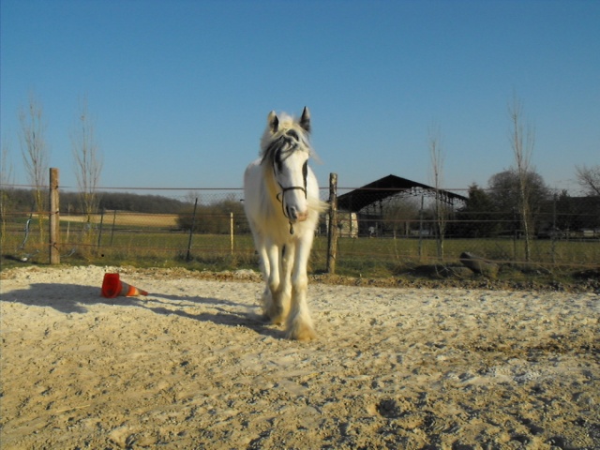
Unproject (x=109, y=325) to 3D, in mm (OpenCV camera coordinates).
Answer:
(-2164, 1143, 5703)

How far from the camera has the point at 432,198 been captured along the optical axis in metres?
12.8

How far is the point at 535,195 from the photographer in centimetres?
1270

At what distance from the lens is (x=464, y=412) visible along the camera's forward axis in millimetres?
3180

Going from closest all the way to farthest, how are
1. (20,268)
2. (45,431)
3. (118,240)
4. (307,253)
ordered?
1. (45,431)
2. (307,253)
3. (20,268)
4. (118,240)

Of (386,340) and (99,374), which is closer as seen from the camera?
(99,374)

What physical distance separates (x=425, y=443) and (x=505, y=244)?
1015cm

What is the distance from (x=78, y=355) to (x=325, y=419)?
8.90ft

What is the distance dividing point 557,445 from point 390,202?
1118 cm

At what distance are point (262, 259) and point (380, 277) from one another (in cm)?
487

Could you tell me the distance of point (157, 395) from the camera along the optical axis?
3662mm

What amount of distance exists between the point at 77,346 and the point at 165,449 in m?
2.62

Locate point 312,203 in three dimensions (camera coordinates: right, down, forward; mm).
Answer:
(147, -244, 5828)

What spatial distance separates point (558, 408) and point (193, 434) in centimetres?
228

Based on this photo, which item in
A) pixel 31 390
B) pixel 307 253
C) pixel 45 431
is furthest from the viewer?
pixel 307 253

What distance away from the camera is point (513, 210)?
12773mm

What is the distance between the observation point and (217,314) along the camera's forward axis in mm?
6539

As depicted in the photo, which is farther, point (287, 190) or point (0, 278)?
point (0, 278)

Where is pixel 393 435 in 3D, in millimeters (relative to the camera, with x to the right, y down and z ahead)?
(533, 1203, 2875)

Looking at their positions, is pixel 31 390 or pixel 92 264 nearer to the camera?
pixel 31 390

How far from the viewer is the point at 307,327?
5.22 meters

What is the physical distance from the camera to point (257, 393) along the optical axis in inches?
143

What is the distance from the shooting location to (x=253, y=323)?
6.12 metres
